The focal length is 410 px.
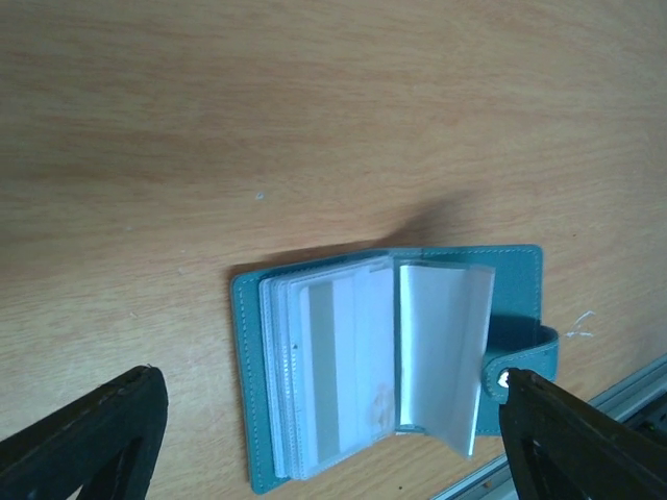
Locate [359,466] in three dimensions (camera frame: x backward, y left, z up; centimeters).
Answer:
(-22.5, -1.6, -12.2)

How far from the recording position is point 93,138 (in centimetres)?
13.8

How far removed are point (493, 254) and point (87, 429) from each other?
180mm

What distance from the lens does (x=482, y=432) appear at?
7.89 inches

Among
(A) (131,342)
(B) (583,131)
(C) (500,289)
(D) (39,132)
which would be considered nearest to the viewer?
(D) (39,132)

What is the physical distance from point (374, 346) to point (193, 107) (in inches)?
5.24

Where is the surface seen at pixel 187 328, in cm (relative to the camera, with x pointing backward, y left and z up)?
(-16.4, 5.8, -3.3)

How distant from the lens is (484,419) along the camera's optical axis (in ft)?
0.646

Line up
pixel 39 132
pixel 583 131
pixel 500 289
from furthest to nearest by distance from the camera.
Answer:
pixel 583 131, pixel 500 289, pixel 39 132

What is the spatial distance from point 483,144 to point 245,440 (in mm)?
206

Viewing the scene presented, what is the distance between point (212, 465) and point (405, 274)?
0.124 meters

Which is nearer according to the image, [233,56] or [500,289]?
[233,56]

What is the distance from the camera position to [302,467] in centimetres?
18.2

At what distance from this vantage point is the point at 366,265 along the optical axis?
190 millimetres

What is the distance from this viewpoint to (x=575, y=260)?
31.9cm

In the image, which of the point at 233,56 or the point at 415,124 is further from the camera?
the point at 415,124

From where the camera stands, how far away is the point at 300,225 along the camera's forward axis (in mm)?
185

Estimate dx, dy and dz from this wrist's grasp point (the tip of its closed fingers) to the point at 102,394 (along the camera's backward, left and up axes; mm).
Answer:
(18, 44, 6)

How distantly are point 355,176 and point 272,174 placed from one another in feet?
0.143

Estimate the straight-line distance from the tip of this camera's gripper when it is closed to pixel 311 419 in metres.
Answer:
0.098

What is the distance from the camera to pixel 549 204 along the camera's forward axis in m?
0.288

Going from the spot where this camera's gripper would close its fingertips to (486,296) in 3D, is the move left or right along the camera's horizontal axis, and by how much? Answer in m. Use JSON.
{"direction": "right", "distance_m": 0.070}

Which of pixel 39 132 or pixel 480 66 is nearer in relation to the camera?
pixel 39 132

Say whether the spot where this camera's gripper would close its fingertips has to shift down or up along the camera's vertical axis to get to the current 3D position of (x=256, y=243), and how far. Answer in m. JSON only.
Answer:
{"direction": "up", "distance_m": 0.035}

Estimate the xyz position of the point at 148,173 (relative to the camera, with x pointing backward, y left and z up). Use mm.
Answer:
(-149, 67, 27)

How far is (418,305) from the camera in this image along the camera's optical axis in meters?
0.204

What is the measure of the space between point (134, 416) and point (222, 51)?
13.3 centimetres
